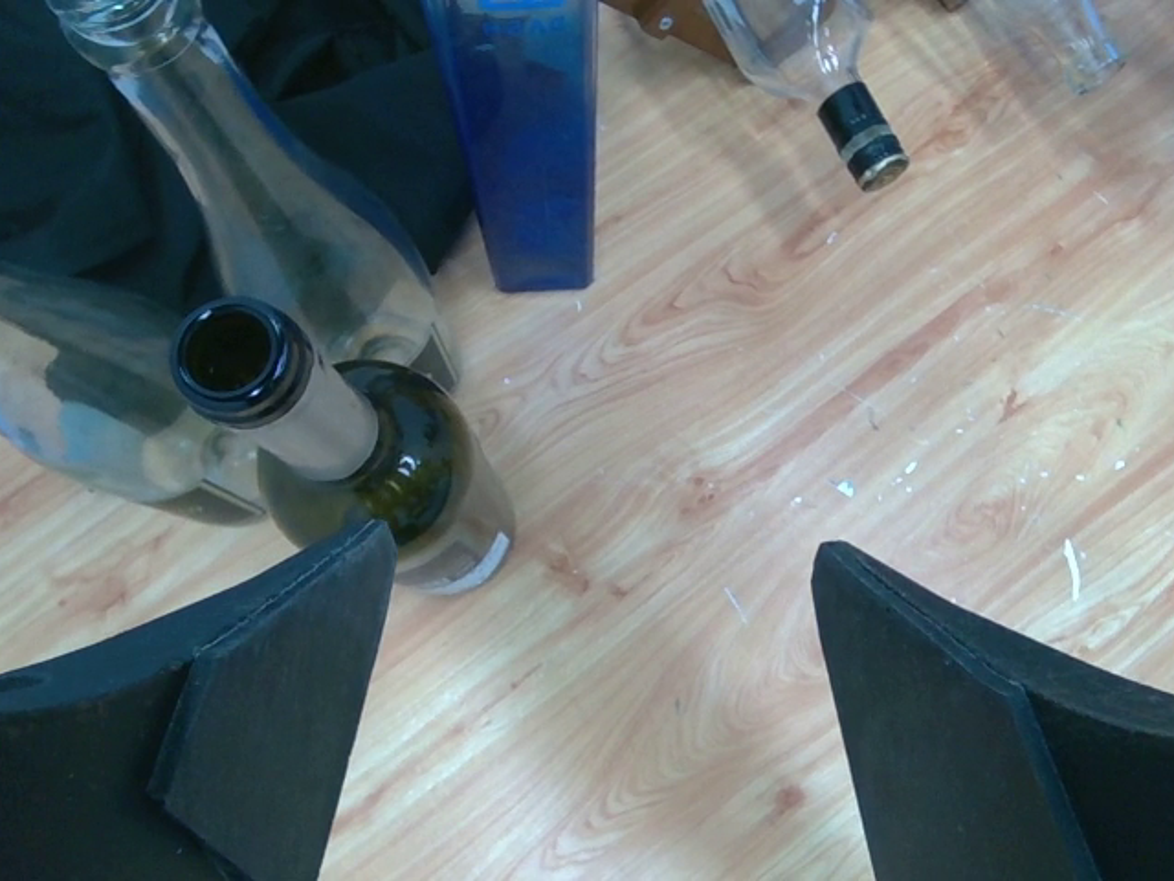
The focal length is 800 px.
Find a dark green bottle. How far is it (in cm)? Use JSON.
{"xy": [369, 450], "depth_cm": 23.3}
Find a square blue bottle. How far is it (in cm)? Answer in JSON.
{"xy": [516, 44], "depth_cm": 28.4}
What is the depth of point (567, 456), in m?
0.463
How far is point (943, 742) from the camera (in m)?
0.091
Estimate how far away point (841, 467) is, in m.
0.464
